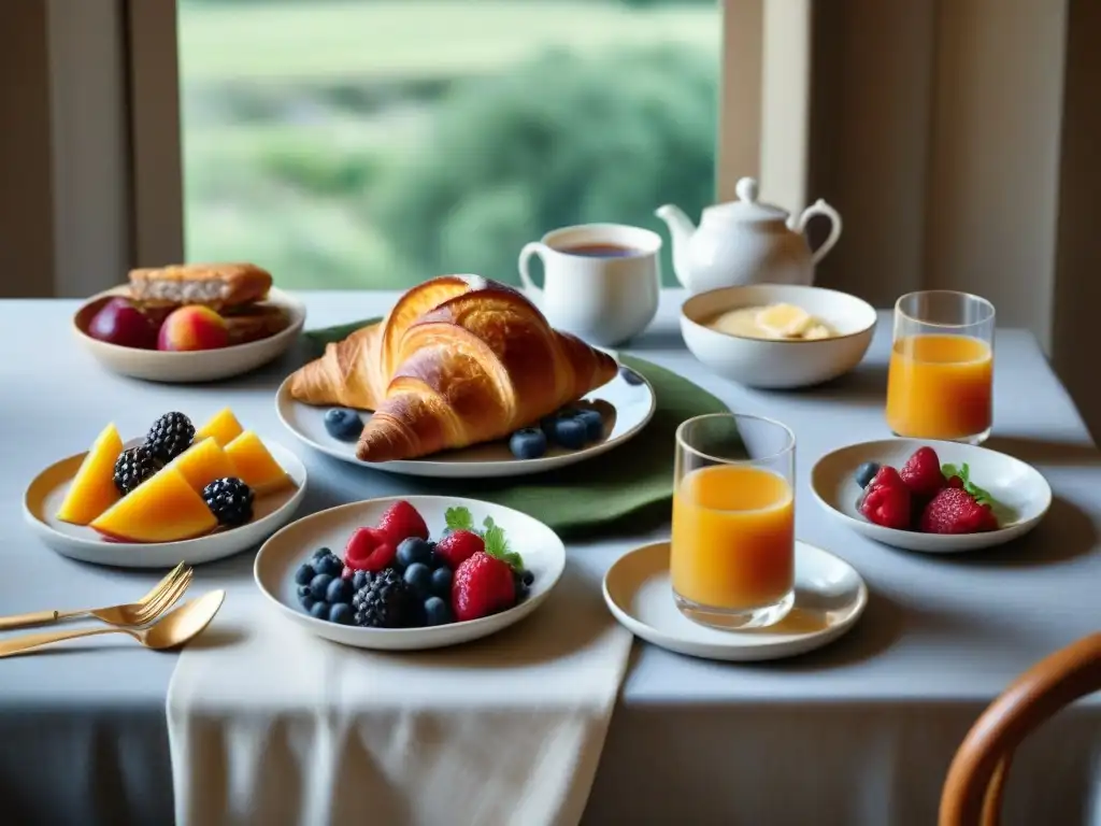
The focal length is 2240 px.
In real life, the plate of mixed berries at column 411, row 570 is about 0.2 m long.
Looking at the white bowl with yogurt at column 777, row 332 and the plate of mixed berries at column 411, row 570, the camera sits closer to the plate of mixed berries.
